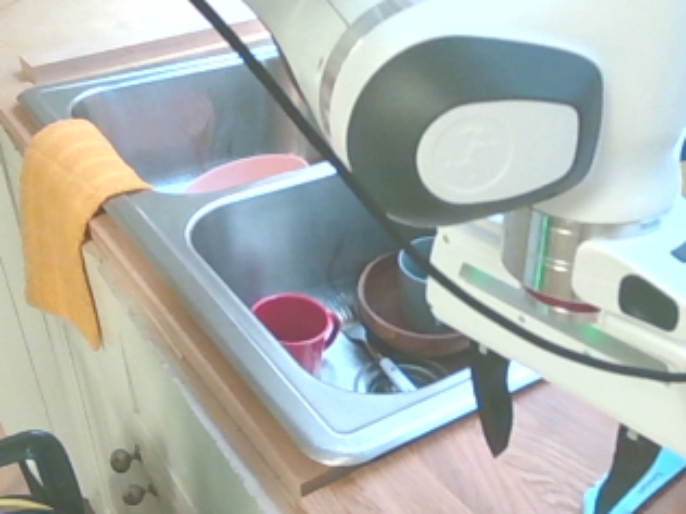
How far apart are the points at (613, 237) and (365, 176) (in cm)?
12.8
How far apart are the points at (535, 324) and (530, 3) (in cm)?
19.7
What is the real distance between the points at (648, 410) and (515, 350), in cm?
8.9
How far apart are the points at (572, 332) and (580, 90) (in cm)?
16.2
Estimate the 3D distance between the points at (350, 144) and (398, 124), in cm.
2.5
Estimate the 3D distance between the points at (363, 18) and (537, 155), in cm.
9.8
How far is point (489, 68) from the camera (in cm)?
33.5
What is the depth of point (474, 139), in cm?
34.6
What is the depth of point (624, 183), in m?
0.39
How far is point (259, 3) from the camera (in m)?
0.42
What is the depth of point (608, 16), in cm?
34.9
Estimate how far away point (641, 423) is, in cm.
45.5
